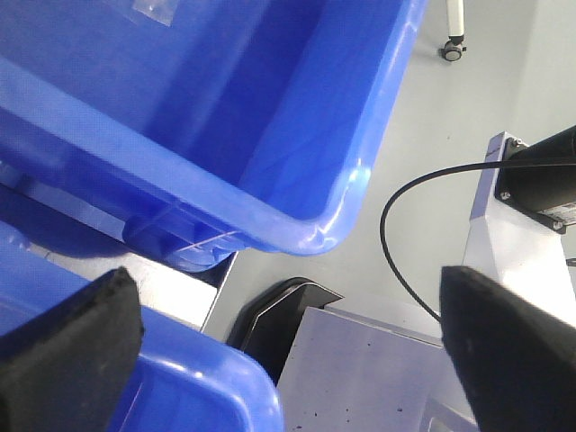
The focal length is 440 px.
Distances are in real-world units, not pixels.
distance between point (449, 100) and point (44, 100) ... 1.62 m
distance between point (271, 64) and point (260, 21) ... 0.04 m
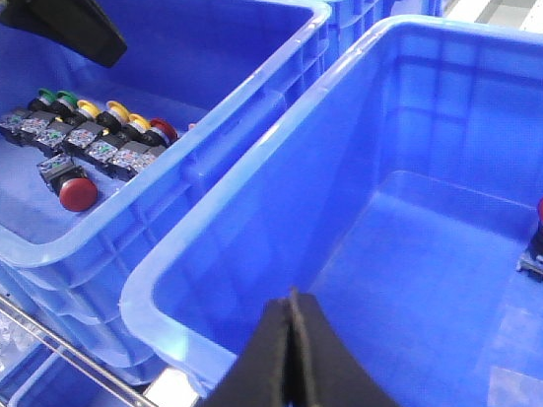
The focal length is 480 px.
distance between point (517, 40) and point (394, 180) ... 0.17 m
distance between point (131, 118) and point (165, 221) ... 0.30 m
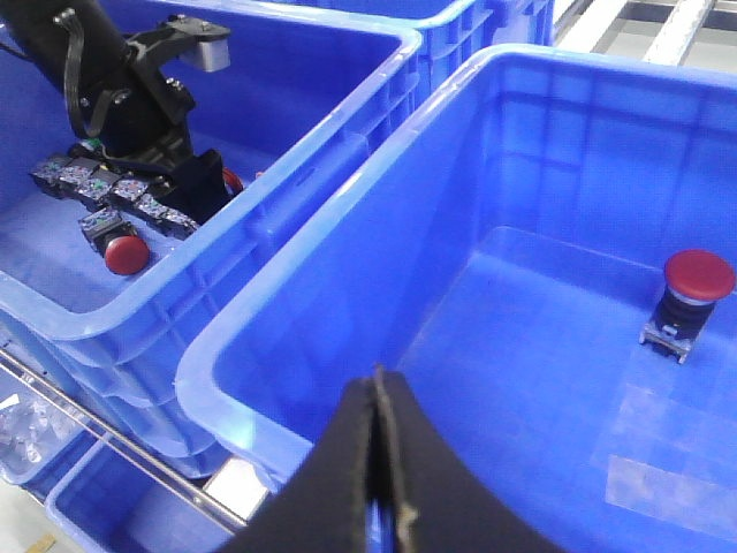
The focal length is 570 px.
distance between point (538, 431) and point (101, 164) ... 0.51 m
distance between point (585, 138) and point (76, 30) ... 0.34 m
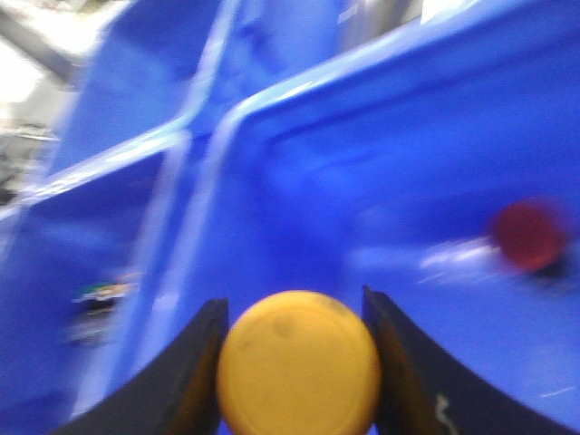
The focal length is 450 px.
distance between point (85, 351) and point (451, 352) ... 0.55 m
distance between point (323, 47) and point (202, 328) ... 0.45 m
